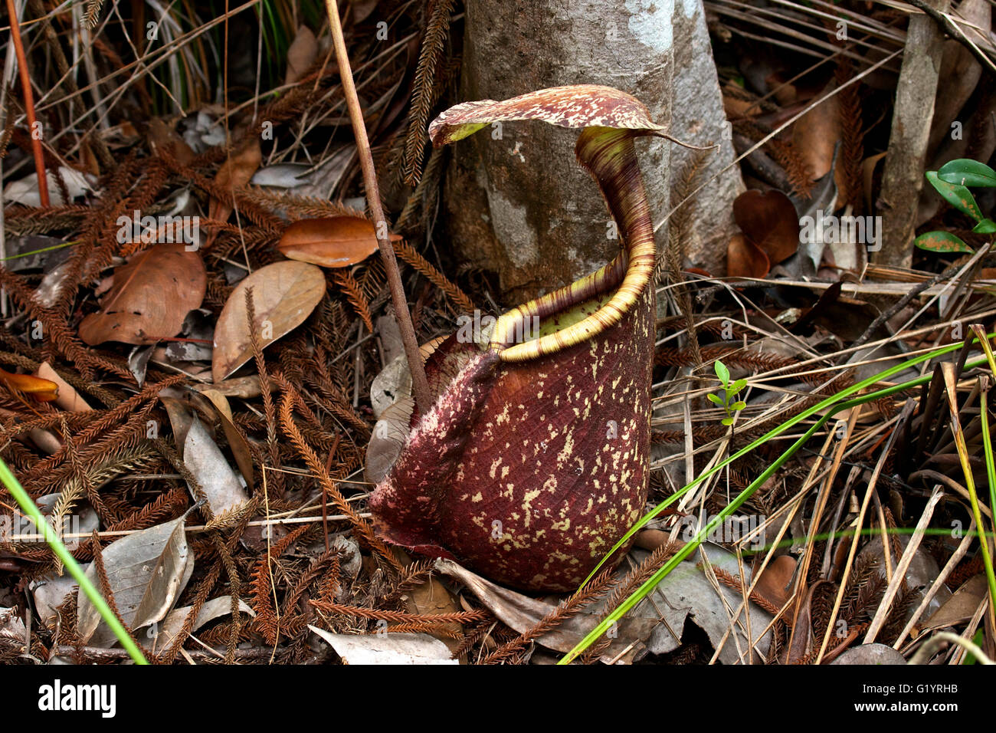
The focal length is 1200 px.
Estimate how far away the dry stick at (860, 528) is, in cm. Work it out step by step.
Edges: (911, 399), (815, 663)
True span ≈ 12.9 cm
Apparent span = sqrt((911 - 815)^2 + (663 - 399)^2) = 281 px
Depth = focal length * true span / apparent span = 1200 * 12.9 / 281 = 55.1 cm
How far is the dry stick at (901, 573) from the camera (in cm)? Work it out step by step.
Edges: (939, 485), (867, 643)
True span ≈ 7.7 cm
Apparent span = sqrt((939 - 867)^2 + (643 - 485)^2) = 174 px
Depth = focal length * true span / apparent span = 1200 * 7.7 / 174 = 53.1 cm
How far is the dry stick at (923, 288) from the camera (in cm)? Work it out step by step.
Edges: (853, 343), (990, 242)
True span ≈ 8.6 cm
Apparent span = sqrt((990 - 853)^2 + (343 - 242)^2) = 170 px
Depth = focal length * true span / apparent span = 1200 * 8.6 / 170 = 60.7 cm
